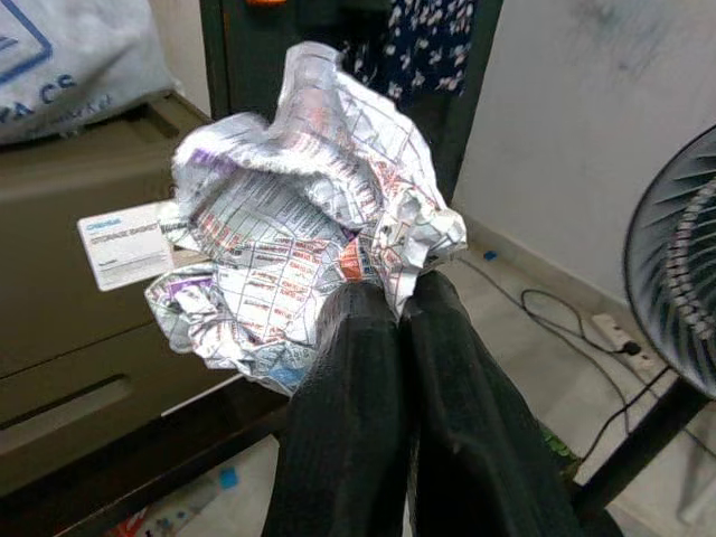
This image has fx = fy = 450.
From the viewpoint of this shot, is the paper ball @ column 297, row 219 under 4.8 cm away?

No.

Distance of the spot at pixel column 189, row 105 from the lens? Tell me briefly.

Maybe 38.0 cm.

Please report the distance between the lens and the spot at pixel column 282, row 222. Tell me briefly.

Maybe 11.2 cm.

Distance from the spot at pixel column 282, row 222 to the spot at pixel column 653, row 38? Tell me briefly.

Estimated: 114.7 cm.

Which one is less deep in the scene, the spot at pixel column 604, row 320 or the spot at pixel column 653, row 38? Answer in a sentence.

It's the spot at pixel column 653, row 38.

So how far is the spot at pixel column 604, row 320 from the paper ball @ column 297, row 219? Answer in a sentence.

That's roughly 125.9 cm.

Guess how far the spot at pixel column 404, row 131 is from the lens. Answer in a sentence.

The depth is 10.6 cm.

